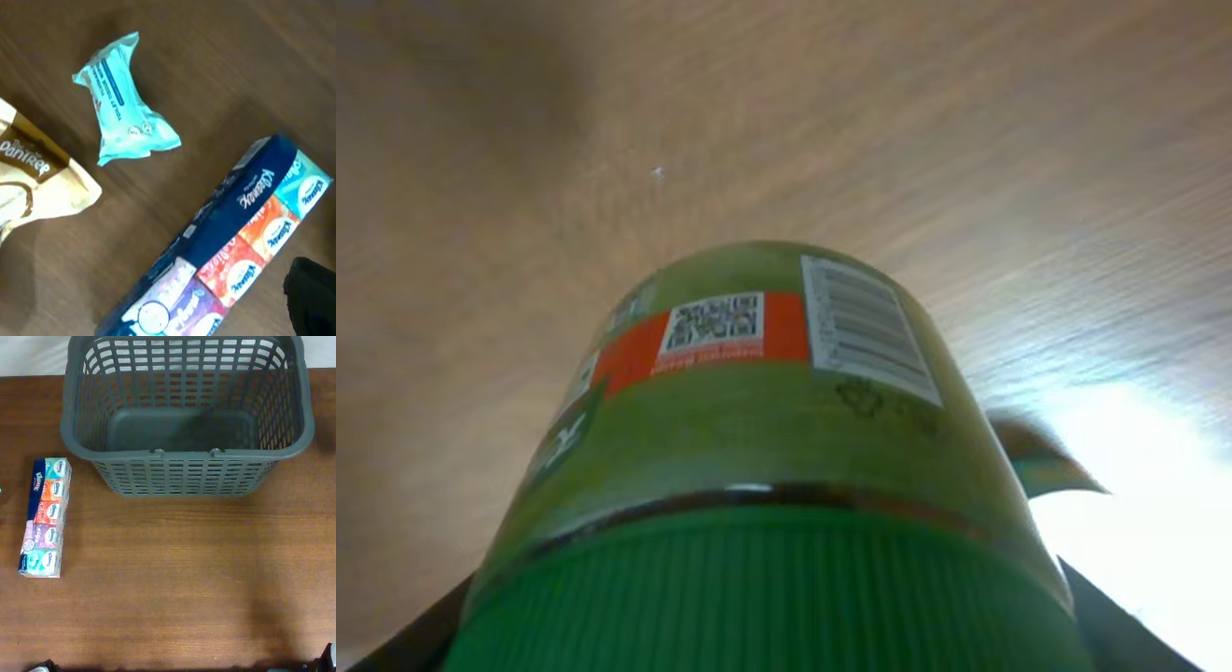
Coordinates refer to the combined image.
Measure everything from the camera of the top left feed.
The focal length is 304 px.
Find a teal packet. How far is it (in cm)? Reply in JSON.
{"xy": [124, 98], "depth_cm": 28.2}
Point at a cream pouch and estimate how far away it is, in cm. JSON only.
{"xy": [19, 168], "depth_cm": 27.0}
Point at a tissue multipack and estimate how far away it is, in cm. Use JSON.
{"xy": [233, 252], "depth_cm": 27.4}
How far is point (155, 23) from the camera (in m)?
0.348
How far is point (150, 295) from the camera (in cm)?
26.2
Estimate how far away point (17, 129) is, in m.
0.296
